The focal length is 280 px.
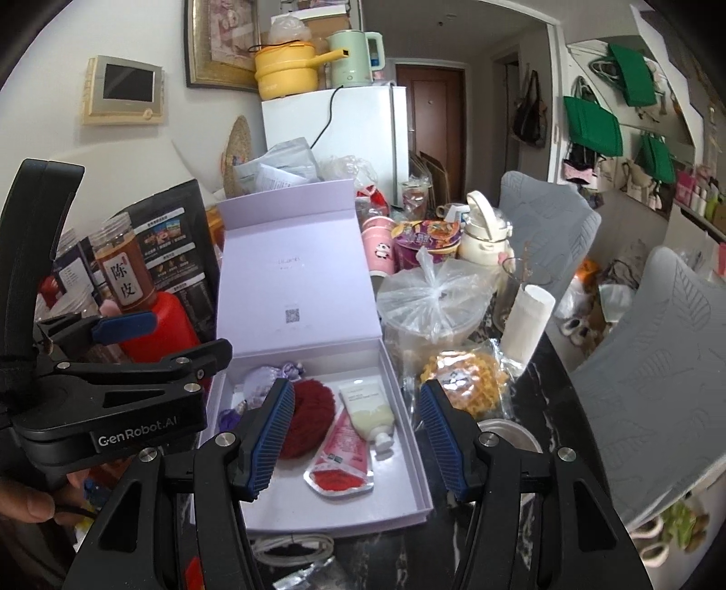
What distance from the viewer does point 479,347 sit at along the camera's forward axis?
0.322 metres

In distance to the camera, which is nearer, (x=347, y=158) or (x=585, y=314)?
(x=347, y=158)

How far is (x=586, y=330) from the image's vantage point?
4.181ft

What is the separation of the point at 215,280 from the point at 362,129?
75.3 cm

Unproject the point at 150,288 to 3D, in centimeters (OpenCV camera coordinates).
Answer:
(-25.0, -2.6, 27.2)

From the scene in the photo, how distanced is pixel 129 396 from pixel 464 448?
118mm

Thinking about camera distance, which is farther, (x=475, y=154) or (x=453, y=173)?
(x=453, y=173)

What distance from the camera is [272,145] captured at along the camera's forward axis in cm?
85.6

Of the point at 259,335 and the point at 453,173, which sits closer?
the point at 259,335

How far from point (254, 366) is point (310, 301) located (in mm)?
118

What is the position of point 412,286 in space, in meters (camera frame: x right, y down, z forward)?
(0.073, -0.031, 0.363)

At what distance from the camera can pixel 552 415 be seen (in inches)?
11.36

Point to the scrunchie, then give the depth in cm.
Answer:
[313, 422], 27.5 cm

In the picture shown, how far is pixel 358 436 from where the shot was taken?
29.3 centimetres

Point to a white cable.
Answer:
[291,543]

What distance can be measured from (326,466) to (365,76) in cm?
108.4

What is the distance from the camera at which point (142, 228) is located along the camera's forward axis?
29.5 centimetres

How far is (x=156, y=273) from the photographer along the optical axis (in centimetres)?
32.8

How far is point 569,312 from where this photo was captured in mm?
1386
